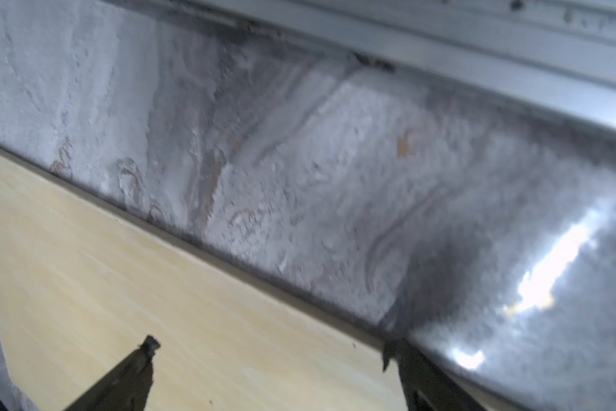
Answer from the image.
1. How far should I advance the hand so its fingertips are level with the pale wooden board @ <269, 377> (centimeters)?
2.3cm
